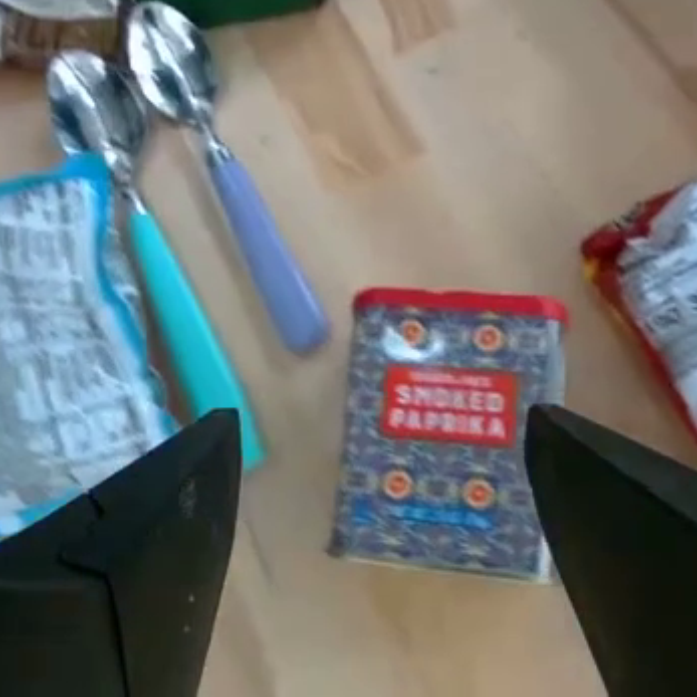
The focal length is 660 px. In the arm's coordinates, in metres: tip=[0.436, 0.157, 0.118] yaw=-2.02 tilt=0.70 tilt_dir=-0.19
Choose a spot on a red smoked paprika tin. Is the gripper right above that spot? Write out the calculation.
Red smoked paprika tin: pixel (450, 426)
Going straight down, the gripper lands at: (433, 483)
Gap right in the picture ~ 0.006 m
Gap up in the picture ~ 0.016 m
Picture right, in the arm's axes = (cos(yaw), sin(yaw)) = (cos(-2.02), sin(-2.02)) = (-0.434, -0.901)
Picture up, in the arm's axes = (-sin(yaw), cos(yaw)) = (0.901, -0.434)
Move = gap right * picture right + gap up * picture up = 0.006 * (-0.434, -0.901) + 0.016 * (0.901, -0.434) = (0.012, -0.012) m
Target = tip + move = (0.436, 0.157) + (0.012, -0.012) = (0.448, 0.145) m
Length of the move = sqrt(0.012**2 + (-0.012)**2) = 0.017 m
Lined up (within 0.02 m)? 0.017 < 0.02, so yes
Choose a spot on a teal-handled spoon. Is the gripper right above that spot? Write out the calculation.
Teal-handled spoon: pixel (149, 276)
Going straight down, the gripper lands at: (433, 483)
Gap right in the picture ~ -0.106 m
Gap up in the picture ~ 0.081 m
Picture right, in the arm's axes = (cos(yaw), sin(yaw)) = (cos(-2.02), sin(-2.02)) = (-0.434, -0.901)
Picture up, in the arm's axes = (-sin(yaw), cos(yaw)) = (0.901, -0.434)
Move = gap right * picture right + gap up * picture up = -0.106 * (-0.434, -0.901) + 0.081 * (0.901, -0.434) = (0.119, 0.060) m
Target = tip + move = (0.436, 0.157) + (0.119, 0.060) = (0.555, 0.217) m
Length of the move = sqrt(0.119**2 + 0.060**2) = 0.133 m
Lined up (within 0.02 m)? 0.133 >= 0.02, so no
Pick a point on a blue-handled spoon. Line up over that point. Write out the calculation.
Blue-handled spoon: pixel (229, 197)
Going straight down, the gripper lands at: (433, 483)
Gap right in the picture ~ -0.078 m
Gap up in the picture ~ 0.116 m
Picture right, in the arm's axes = (cos(yaw), sin(yaw)) = (cos(-2.02), sin(-2.02)) = (-0.434, -0.901)
Picture up, in the arm's axes = (-sin(yaw), cos(yaw)) = (0.901, -0.434)
Move = gap right * picture right + gap up * picture up = -0.078 * (-0.434, -0.901) + 0.116 * (0.901, -0.434) = (0.138, 0.020) m
Target = tip + move = (0.436, 0.157) + (0.138, 0.020) = (0.574, 0.177) m
Length of the move = sqrt(0.138**2 + 0.020**2) = 0.139 m
Lined up to begin with (within 0.02 m)? 0.139 >= 0.02, so no
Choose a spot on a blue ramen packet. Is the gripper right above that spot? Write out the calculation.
Blue ramen packet: pixel (1, 384)
Going straight down, the gripper lands at: (433, 483)
Gap right in the picture ~ -0.127 m
Gap up in the picture ~ 0.030 m
Picture right, in the arm's axes = (cos(yaw), sin(yaw)) = (cos(-2.02), sin(-2.02)) = (-0.434, -0.901)
Picture up, in the arm's axes = (-sin(yaw), cos(yaw)) = (0.901, -0.434)
Move = gap right * picture right + gap up * picture up = -0.127 * (-0.434, -0.901) + 0.030 * (0.901, -0.434) = (0.082, 0.101) m
Target = tip + move = (0.436, 0.157) + (0.082, 0.101) = (0.518, 0.258) m
Length of the move = sqrt(0.082**2 + 0.101**2) = 0.130 m
Lined up (within 0.02 m)? 0.130 >= 0.02, so no
